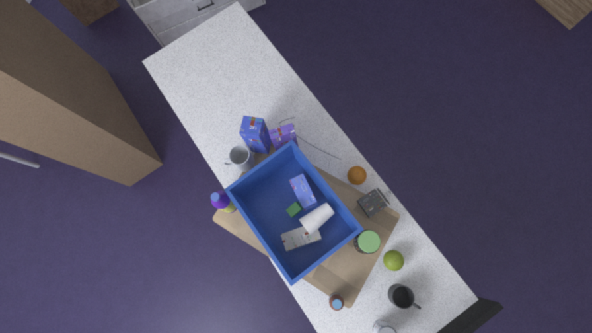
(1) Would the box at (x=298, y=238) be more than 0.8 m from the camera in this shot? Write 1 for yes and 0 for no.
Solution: 1
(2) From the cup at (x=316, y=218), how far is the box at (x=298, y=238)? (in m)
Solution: 0.11 m.
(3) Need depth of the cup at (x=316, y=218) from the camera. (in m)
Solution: 1.14 m.
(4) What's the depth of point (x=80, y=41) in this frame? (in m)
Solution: 2.39 m.
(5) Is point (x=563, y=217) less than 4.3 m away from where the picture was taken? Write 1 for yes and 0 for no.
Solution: 1
